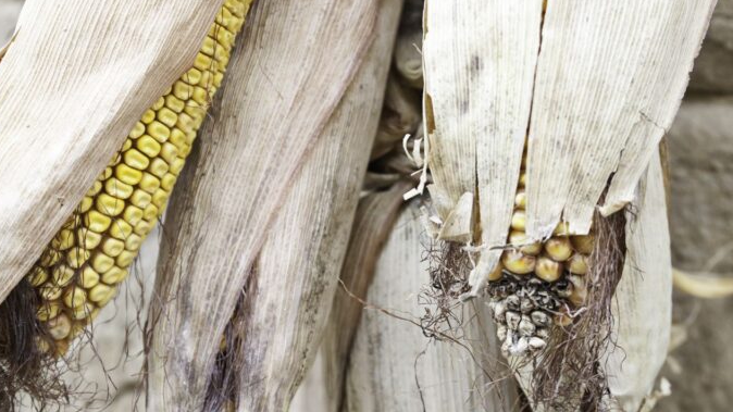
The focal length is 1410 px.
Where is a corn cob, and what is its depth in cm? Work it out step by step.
Location: (536, 281)
Edge pixels: (523, 165), (523, 352)
Size in pixels = 352 - 165 = 187 px
Physical size ≈ 5.9 cm
Depth = focal length × physical size / size in pixels = 1410 × 5.9 / 187 = 44.5 cm
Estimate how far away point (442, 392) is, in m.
0.54
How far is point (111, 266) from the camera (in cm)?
48.2
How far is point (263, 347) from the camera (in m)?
0.50
